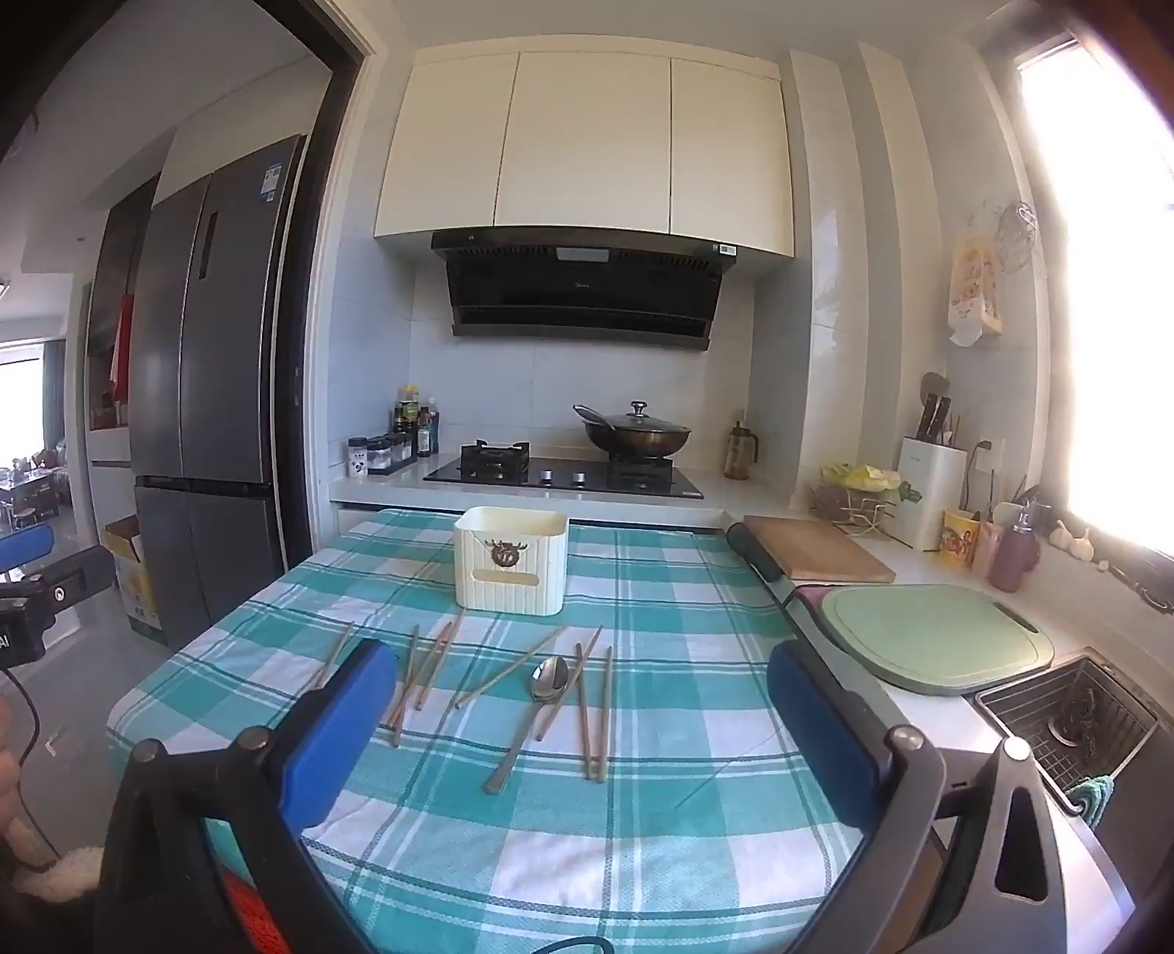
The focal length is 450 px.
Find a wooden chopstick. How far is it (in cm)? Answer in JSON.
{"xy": [556, 630], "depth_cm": 61.3}
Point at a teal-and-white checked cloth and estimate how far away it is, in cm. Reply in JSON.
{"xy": [711, 839], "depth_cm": 28.1}
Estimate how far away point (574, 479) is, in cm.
121.4
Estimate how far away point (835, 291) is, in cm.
99.0
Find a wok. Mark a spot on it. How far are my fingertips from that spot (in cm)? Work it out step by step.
Where the fingertips would meet: pixel (583, 632), depth ≈ 12.9 cm
Wok: pixel (625, 435), depth ≈ 121.2 cm
Forward = object depth - fingertip depth = 121.2 - 12.9 = 108.3 cm
Right of the fingertips ≈ 12.4 cm
Down from the fingertips ≈ -23.3 cm
Straight-line distance = √(forward² + right² + down²) = √(108.3² + 12.4² + (-23.3)²) = 111.5 cm
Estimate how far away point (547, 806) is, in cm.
31.9
